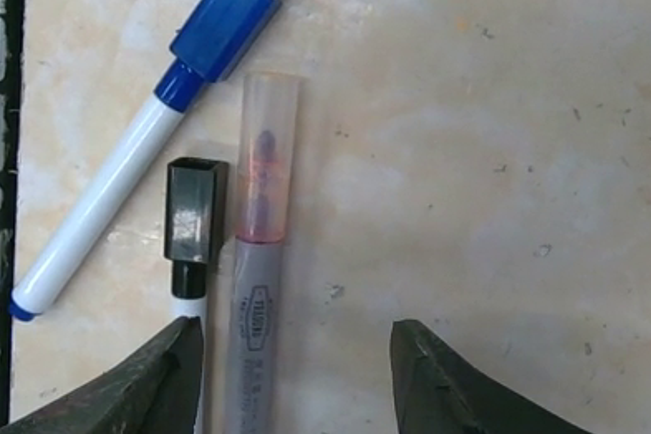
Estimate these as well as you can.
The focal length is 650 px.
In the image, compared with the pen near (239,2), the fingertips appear lower.
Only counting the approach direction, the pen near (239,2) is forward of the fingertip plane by 4.6 cm.
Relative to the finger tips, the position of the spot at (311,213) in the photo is higher.
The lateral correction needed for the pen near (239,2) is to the left.
